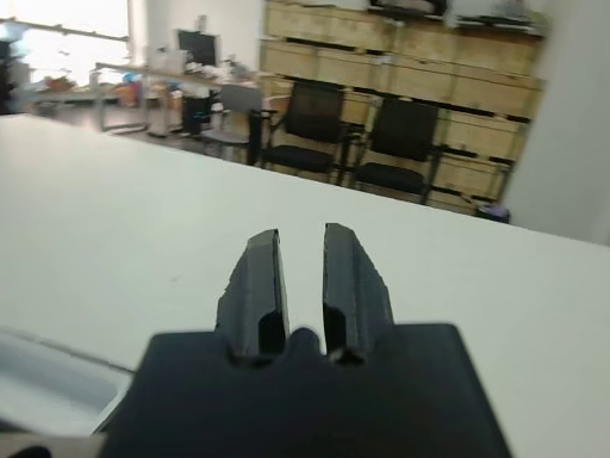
Say how far point (297, 255) is from point (12, 421).
A) 27 cm B) 17 cm C) 7 cm D) 11 cm
Answer:
A) 27 cm
What depth does the camera see point (472, 29) at?
A) 164 cm B) 260 cm
Answer:
B) 260 cm
Of point (297, 255) and point (384, 4), which has the smaller depth?
A) point (384, 4) B) point (297, 255)
Answer:
B) point (297, 255)
i need the depth for point (41, 86)
A) 551 cm B) 353 cm
Answer:
B) 353 cm
Find the distance between point (12, 421) and the camera.
A) 25 cm B) 9 cm C) 15 cm D) 41 cm
Answer:
C) 15 cm
quick q: point (483, 174) under 600 cm from the cam?
A) No B) Yes
Answer:
B) Yes
What's the length of the vector from point (472, 29) to point (483, 174)?
A) 189 cm B) 342 cm C) 104 cm D) 57 cm
Answer:
C) 104 cm
